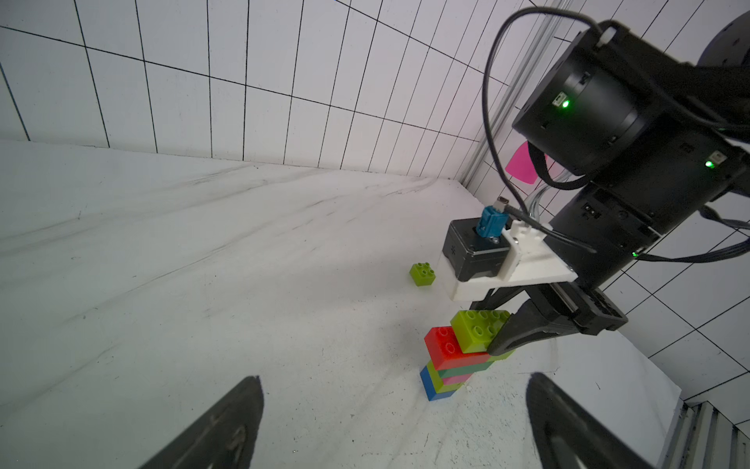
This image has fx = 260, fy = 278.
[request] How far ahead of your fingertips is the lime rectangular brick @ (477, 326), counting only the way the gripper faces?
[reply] 12.0 centimeters.
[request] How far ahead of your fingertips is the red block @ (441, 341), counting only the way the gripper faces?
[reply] 12.2 centimeters.
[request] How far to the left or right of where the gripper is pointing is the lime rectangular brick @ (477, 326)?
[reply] Right: 8.3 centimeters.
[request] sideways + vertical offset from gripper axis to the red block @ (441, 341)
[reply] Right: 5.2 centimeters, then down: 11.3 centimeters.
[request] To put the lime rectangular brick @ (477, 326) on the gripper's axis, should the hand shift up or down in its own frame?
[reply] Down.
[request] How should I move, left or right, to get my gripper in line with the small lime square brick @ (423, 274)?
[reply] Right.
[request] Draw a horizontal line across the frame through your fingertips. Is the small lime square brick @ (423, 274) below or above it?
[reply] Above.
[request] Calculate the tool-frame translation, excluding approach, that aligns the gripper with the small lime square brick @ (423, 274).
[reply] Right: 5.7 centimeters, then down: 15.8 centimeters.
